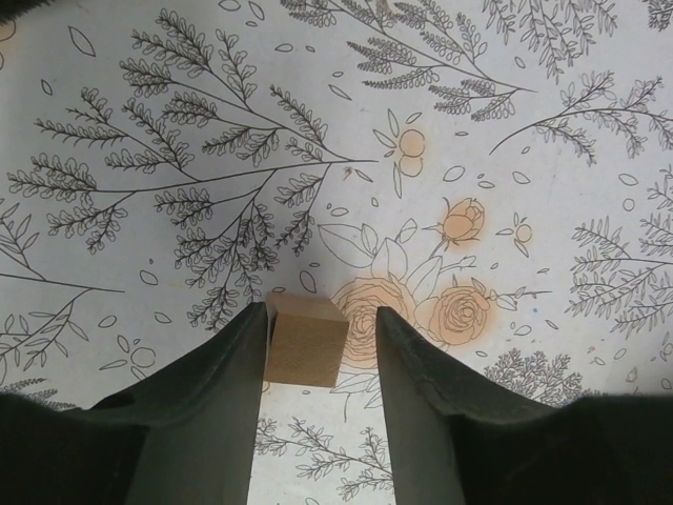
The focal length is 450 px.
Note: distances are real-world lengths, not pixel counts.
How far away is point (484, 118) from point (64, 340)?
0.174 metres

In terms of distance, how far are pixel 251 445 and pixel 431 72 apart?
0.141 metres

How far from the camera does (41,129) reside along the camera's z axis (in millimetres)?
139

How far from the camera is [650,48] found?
19.2 centimetres

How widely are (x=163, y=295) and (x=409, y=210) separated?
0.096 m

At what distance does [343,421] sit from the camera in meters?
0.186

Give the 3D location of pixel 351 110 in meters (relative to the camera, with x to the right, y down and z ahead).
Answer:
(0.005, -0.051, 0.164)

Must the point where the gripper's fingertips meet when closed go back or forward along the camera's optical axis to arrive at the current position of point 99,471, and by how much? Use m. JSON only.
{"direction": "back", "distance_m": 0.104}

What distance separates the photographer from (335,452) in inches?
7.41

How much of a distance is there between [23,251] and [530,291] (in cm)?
19.5

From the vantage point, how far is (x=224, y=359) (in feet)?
0.314

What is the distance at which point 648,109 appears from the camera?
0.197 m

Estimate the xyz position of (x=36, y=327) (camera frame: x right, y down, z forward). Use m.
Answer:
(-0.101, 0.025, 0.149)

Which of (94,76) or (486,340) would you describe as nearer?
(94,76)

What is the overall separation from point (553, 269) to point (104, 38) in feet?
0.635

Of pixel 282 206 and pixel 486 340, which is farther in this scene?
pixel 486 340

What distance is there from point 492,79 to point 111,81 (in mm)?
137

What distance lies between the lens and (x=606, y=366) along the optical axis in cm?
21.9

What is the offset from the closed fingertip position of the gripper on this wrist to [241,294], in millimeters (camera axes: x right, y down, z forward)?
(-31, -5, 16)

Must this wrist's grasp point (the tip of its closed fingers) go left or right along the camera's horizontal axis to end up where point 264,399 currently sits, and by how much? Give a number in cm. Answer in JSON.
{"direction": "left", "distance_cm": 2.4}

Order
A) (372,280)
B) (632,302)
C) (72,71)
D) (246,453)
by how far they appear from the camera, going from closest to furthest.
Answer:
1. (246,453)
2. (72,71)
3. (372,280)
4. (632,302)

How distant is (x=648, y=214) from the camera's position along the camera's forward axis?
208mm

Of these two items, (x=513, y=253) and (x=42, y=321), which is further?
(x=513, y=253)

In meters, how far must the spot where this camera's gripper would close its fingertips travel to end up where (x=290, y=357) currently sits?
0.018

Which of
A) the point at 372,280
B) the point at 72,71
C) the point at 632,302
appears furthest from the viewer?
the point at 632,302

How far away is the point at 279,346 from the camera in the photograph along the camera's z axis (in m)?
0.147

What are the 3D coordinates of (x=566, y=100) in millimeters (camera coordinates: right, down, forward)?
(94, -62, 186)
